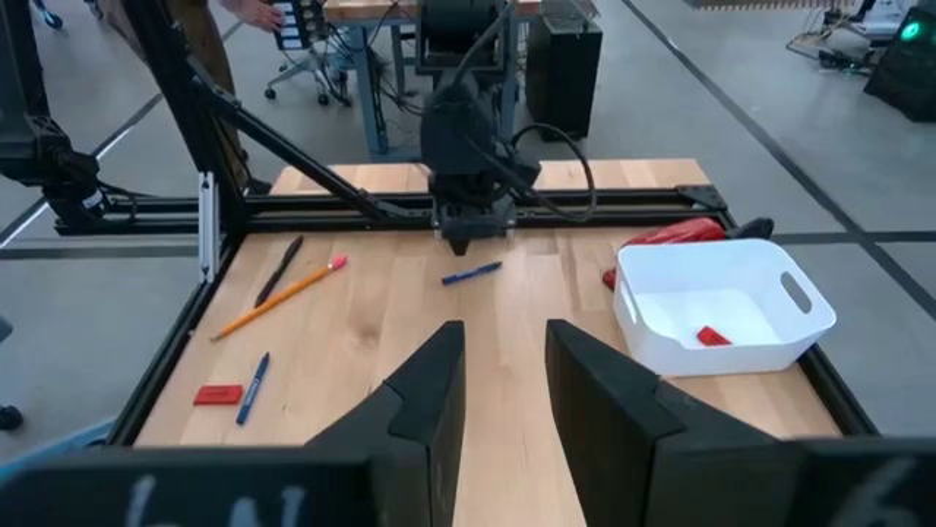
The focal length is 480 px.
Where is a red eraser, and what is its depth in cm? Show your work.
Location: (223, 394)
Endpoints: (196, 395), (240, 395)
Apparent span = 240 - 196 = 44 px
True span ≈ 4.9 cm
Depth = focal length · true span / apparent span = 480 · 4.9 / 44 = 53.5 cm
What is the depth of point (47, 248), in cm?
204.1
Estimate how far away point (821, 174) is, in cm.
238.8
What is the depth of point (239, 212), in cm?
70.9
